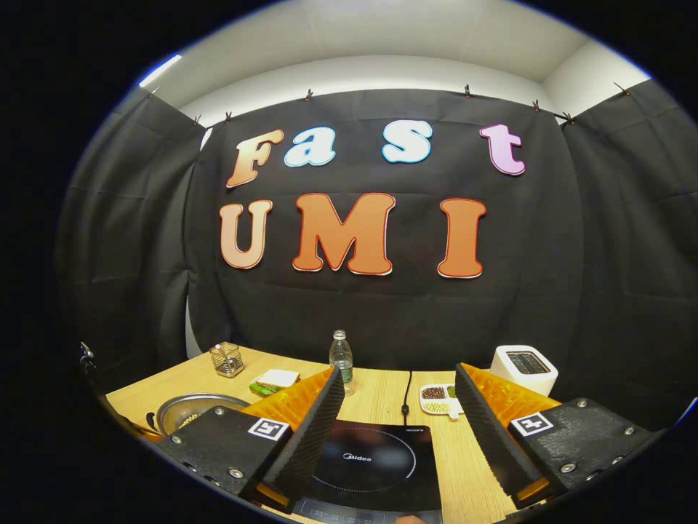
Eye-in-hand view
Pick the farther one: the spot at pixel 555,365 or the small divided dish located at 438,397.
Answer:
the spot at pixel 555,365
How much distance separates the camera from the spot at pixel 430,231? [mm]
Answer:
719 mm
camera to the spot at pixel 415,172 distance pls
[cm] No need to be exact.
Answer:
73 cm
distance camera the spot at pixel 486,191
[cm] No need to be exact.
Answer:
67 cm
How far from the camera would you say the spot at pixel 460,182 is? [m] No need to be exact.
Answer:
0.69 m
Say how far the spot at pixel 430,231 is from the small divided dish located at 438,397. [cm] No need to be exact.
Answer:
58 cm
